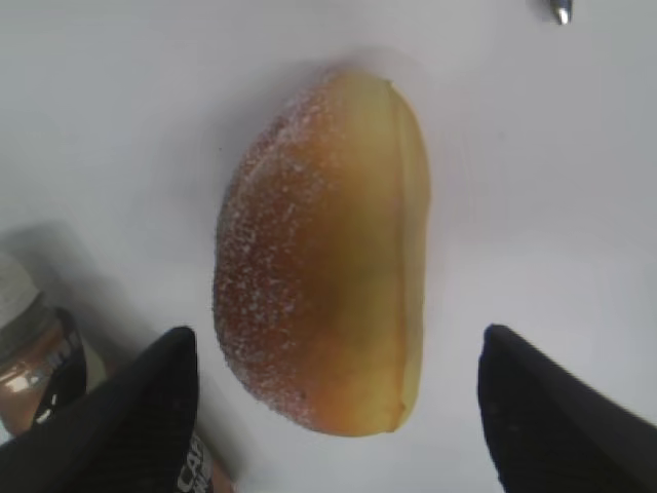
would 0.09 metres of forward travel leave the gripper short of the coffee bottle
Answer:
no
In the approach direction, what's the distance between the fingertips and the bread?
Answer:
0.011 metres
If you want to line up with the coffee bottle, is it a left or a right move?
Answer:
left
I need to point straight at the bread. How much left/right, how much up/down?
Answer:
0.004 metres to the left and 0.024 metres up
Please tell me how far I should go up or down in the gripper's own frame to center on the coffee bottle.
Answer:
0.037 metres down
